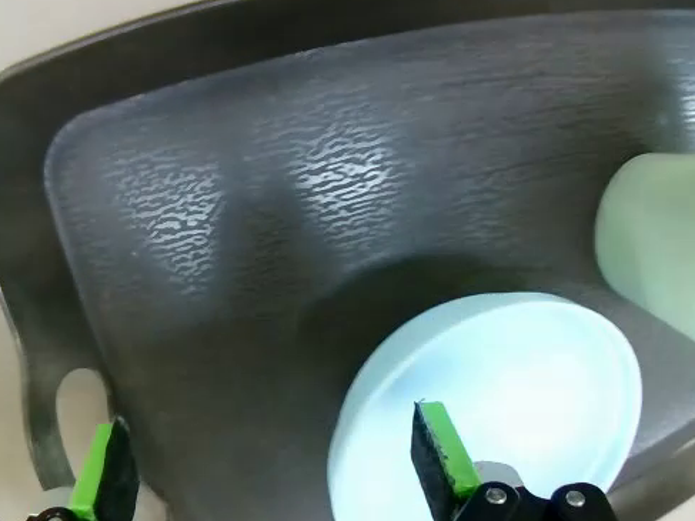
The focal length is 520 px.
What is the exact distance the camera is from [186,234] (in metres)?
0.170

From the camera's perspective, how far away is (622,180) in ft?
0.631

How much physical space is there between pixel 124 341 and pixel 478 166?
14.5 centimetres

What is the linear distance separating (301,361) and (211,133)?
0.290 ft

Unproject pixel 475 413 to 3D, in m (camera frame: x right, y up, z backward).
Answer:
(0.042, -0.049, -0.161)

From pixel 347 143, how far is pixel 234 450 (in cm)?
12.6

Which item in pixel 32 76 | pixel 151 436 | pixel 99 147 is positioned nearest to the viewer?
pixel 32 76

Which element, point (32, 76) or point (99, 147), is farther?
point (99, 147)

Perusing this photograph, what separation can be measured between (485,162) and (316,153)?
63mm

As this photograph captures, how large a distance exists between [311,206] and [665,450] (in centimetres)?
25.2

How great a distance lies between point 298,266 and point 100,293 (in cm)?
7.2

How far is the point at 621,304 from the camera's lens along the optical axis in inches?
8.45

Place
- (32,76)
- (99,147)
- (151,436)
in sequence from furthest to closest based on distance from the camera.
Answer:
(151,436)
(99,147)
(32,76)

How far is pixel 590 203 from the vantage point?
0.200m

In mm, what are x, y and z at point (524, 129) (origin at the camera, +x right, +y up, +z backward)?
(68, 50, -186)

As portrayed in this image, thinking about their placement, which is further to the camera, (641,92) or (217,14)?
(641,92)

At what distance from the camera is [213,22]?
13.6 centimetres

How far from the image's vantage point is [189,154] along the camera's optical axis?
16.4cm

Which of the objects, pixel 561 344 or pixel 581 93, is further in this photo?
pixel 581 93

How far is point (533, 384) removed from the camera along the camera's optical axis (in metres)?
0.164

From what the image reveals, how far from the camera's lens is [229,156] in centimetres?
16.7

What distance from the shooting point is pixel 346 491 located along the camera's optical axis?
0.146 m

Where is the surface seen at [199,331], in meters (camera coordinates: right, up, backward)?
(-0.053, -0.026, -0.179)
